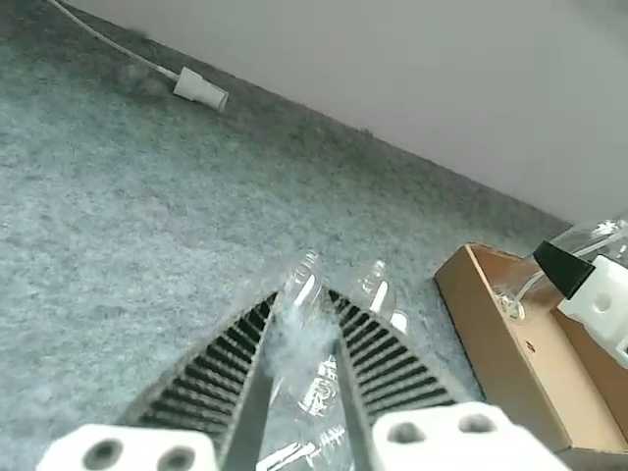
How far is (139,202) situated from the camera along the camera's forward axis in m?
0.265

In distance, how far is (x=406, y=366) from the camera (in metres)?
0.097

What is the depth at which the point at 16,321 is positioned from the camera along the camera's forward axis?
18.8 centimetres

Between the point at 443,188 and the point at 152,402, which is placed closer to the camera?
the point at 152,402

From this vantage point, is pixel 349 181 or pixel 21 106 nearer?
pixel 21 106

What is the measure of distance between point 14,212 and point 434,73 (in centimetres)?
38.9

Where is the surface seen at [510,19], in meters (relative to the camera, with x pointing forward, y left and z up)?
(0.426, -0.188, 0.206)

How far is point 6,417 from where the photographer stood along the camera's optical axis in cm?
16.4

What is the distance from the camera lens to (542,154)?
542 millimetres

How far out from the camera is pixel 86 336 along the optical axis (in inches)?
7.81

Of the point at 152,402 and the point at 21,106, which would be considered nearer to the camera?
the point at 152,402

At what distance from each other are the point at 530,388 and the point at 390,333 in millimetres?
209

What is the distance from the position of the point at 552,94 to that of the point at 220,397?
52.0 cm

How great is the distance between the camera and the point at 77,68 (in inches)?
12.65

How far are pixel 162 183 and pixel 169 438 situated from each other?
9.22 inches

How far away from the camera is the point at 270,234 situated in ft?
1.000

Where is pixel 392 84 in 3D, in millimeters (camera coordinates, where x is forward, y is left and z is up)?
(456, -80, 153)
